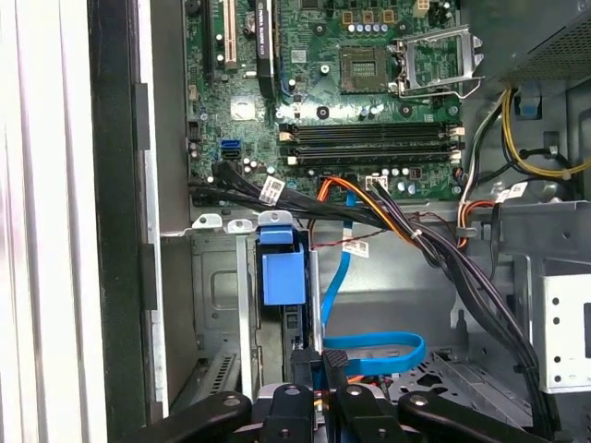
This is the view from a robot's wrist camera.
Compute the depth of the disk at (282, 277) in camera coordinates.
about 18.8 centimetres

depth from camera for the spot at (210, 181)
about 31.6 centimetres

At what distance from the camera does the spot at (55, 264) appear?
about 34.3 centimetres

